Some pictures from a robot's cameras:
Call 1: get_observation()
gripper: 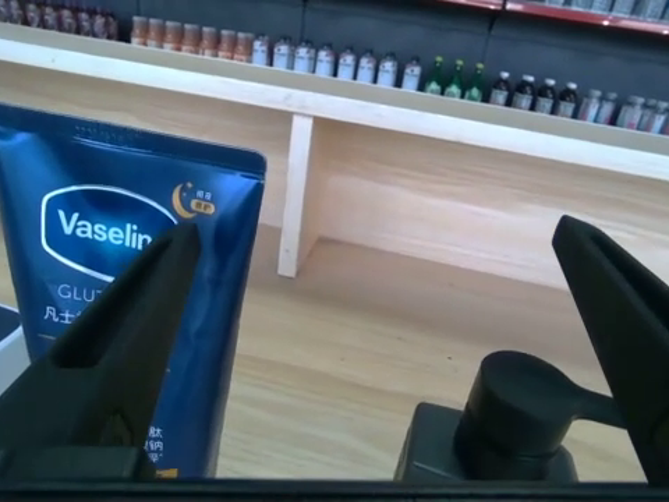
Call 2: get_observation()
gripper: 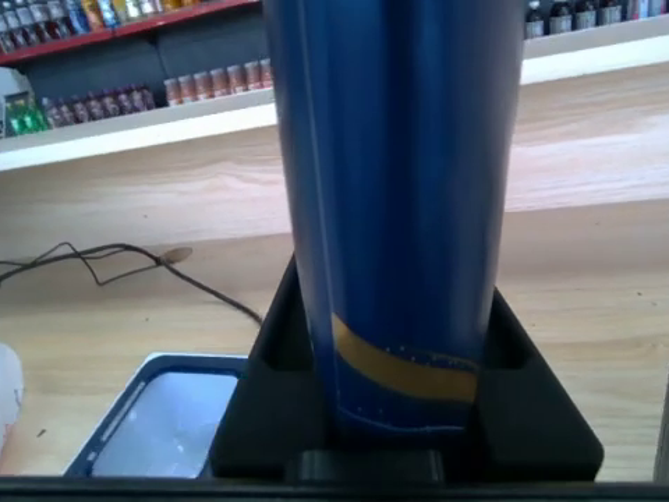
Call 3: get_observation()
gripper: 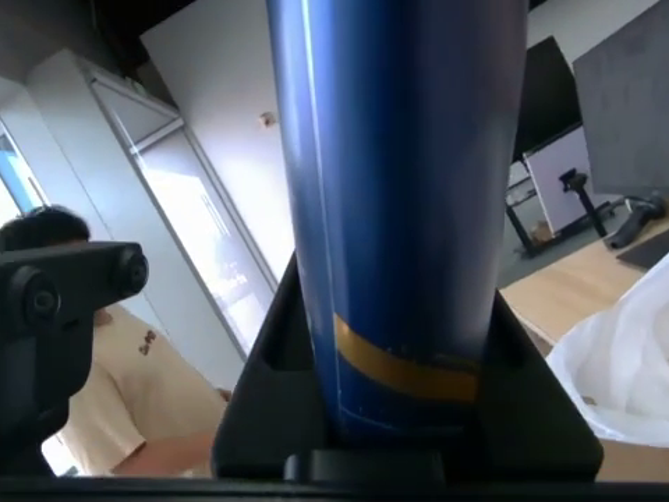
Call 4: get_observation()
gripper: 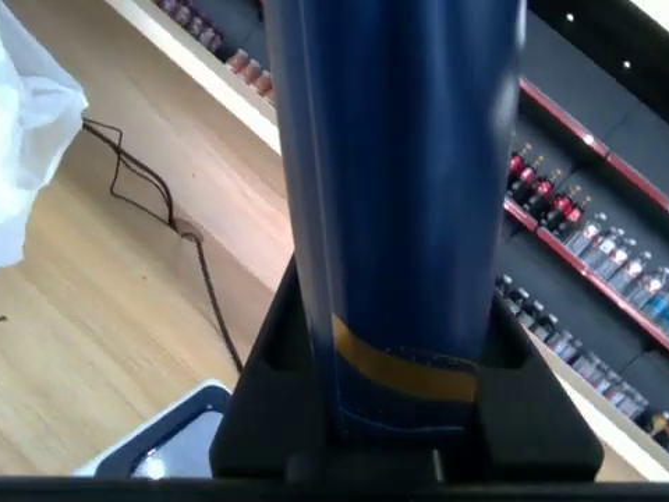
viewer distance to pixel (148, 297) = 40 cm
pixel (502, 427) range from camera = 7 cm
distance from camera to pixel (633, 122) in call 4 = 183 cm
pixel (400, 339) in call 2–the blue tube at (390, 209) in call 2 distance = 2 cm
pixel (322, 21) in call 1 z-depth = 198 cm
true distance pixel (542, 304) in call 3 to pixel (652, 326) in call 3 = 32 cm
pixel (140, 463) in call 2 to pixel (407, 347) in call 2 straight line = 21 cm
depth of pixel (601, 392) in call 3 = 48 cm
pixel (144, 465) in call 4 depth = 21 cm
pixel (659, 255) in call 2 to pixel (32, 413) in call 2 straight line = 54 cm
